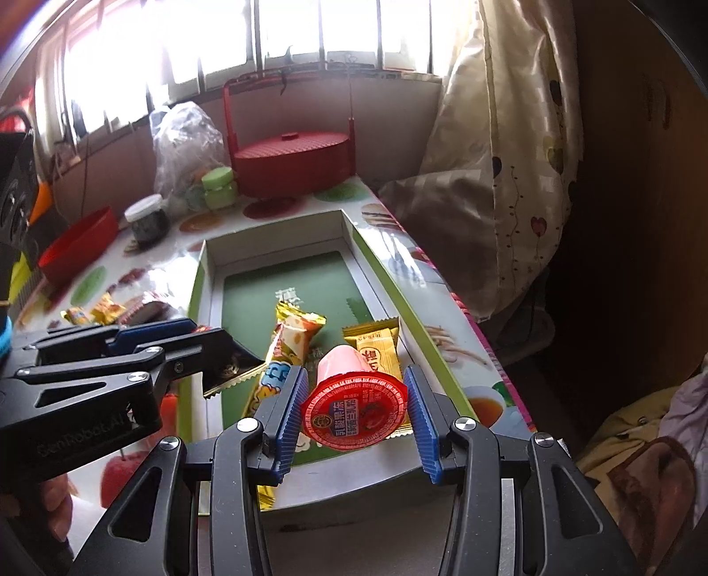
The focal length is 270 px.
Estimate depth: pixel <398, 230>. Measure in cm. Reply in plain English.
As far as I can tell, pixel <398, 230> is 30.9 centimetres from the camera.
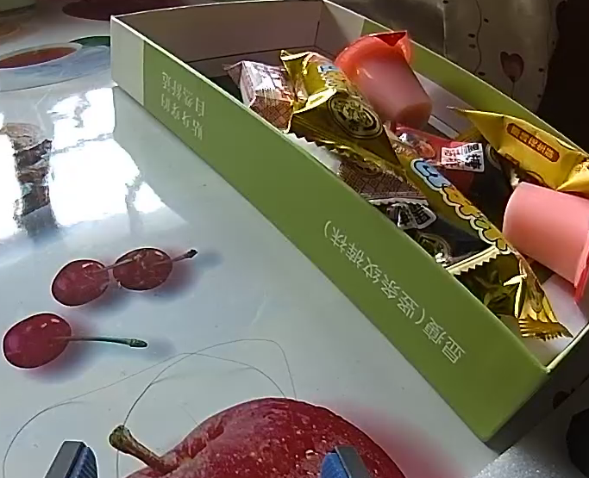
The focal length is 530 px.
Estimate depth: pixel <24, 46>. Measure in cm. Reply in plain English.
As far as I can tell, pixel <24, 46> is 29.7 centimetres from the camera.
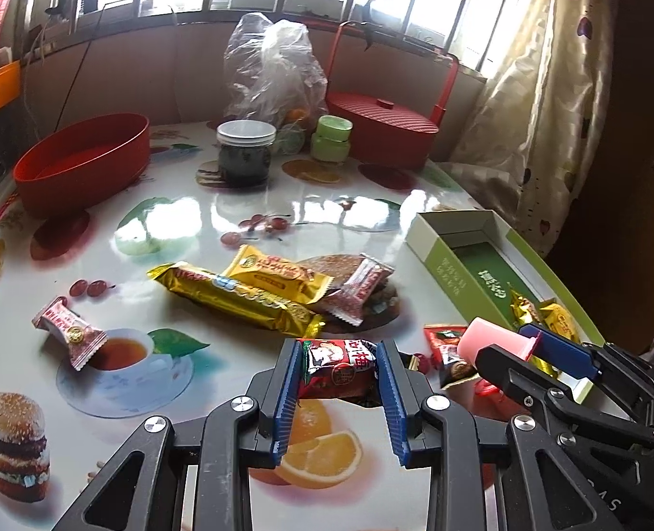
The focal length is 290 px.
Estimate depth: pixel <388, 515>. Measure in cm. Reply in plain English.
As far as I can tell, pixel <388, 515> is 12.3 centimetres from the camera.
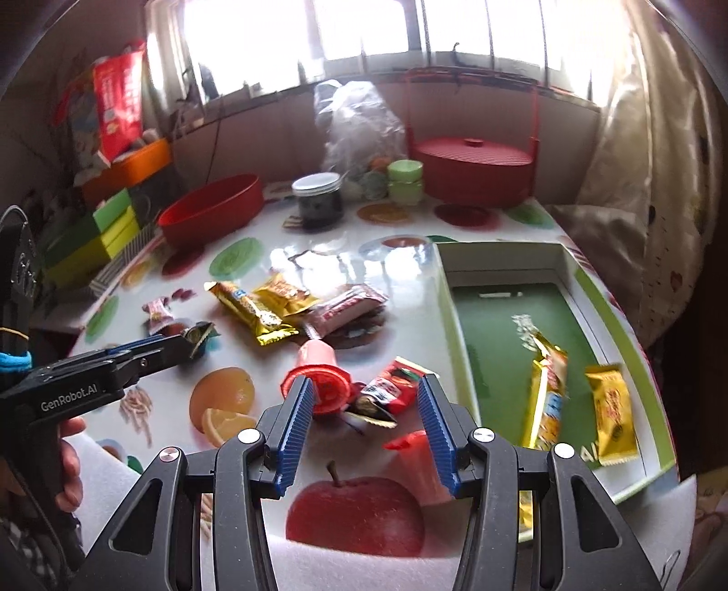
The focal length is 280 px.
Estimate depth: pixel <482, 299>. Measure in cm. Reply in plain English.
As far as I can tell, pixel <482, 299> is 24.1 centimetres from the camera.
